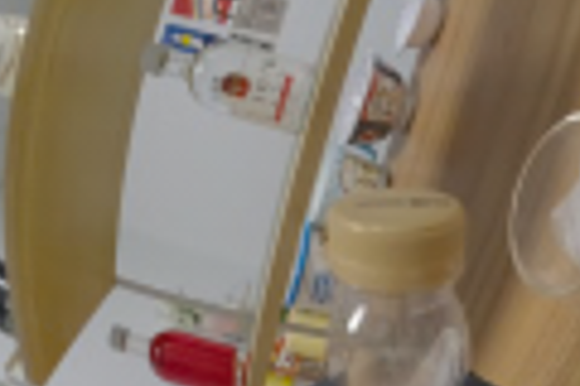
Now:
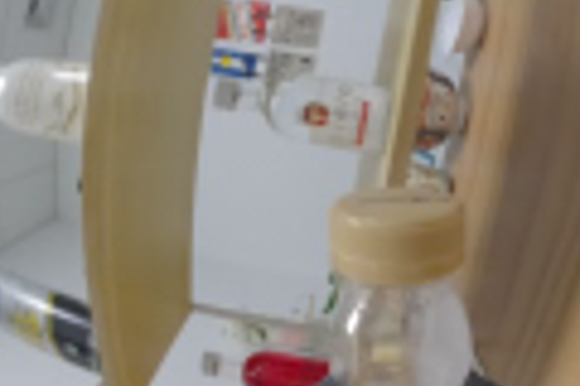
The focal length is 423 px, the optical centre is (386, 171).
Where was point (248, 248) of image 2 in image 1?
[190, 230]
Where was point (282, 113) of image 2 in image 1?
[203, 82]
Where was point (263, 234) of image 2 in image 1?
[205, 217]
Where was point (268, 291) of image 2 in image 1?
[205, 276]
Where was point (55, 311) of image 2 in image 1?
out of view
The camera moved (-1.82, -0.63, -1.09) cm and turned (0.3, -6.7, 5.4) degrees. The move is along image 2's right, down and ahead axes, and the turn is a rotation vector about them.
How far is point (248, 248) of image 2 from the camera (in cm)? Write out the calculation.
Match in image 1: (190, 230)
Lens distortion: too large to triangulate
Estimated depth ≈ 210.3 cm
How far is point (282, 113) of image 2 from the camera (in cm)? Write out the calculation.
Match in image 1: (203, 82)
Lens distortion: too large to triangulate
Estimated depth ≈ 21.6 cm
